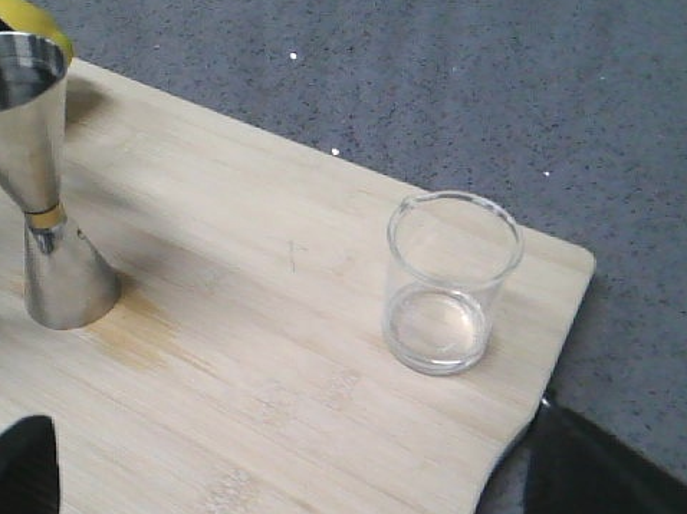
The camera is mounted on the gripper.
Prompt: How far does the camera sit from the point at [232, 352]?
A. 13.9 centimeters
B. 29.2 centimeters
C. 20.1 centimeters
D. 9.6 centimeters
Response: B

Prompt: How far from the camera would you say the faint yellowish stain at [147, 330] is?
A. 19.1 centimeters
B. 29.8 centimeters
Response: B

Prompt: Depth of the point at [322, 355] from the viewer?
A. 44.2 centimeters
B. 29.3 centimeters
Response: B

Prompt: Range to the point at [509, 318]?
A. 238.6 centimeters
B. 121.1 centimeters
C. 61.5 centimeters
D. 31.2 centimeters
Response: D

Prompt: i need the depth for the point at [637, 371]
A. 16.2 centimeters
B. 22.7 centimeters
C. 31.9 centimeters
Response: C

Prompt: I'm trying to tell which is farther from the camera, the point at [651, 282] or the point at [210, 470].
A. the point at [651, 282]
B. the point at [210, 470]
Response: A

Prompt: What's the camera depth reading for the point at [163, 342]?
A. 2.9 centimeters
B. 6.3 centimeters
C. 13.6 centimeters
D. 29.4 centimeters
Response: D

